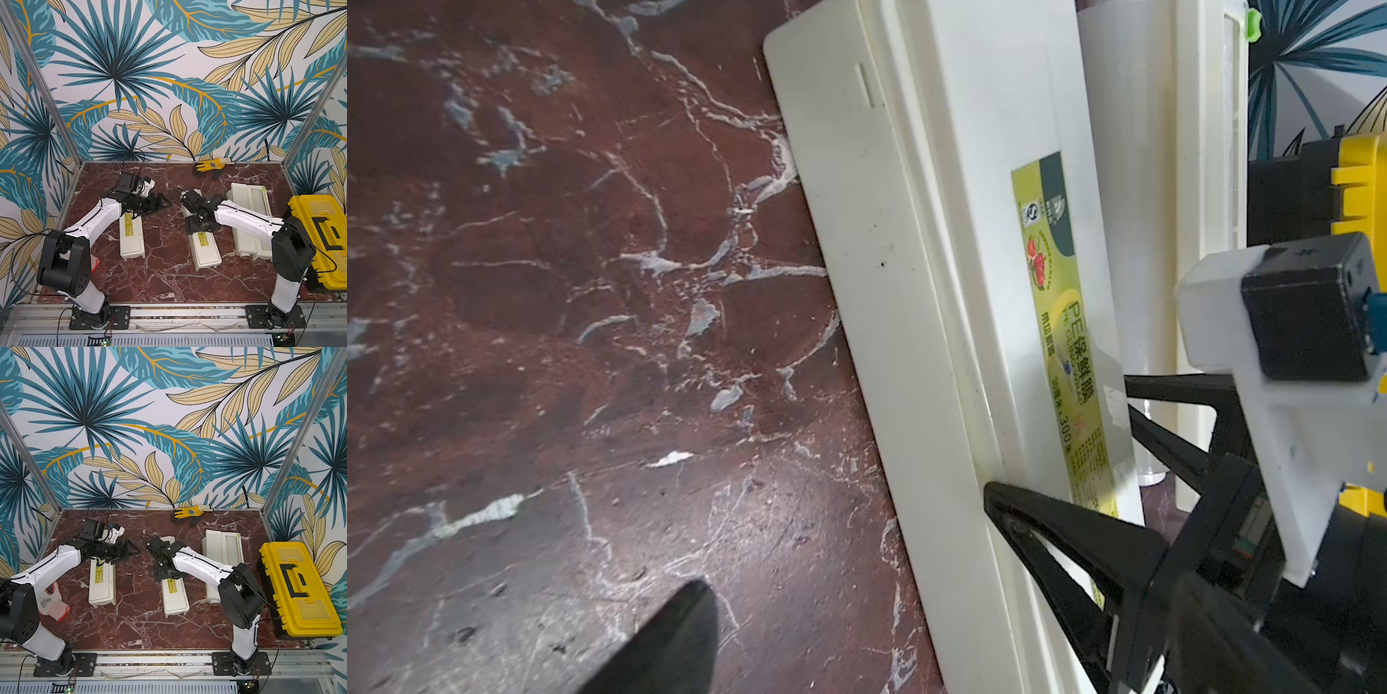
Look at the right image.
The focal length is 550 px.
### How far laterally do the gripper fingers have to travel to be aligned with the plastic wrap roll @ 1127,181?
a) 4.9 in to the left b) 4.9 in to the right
b) 4.9 in to the right

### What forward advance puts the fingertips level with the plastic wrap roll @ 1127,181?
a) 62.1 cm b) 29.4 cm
b) 29.4 cm

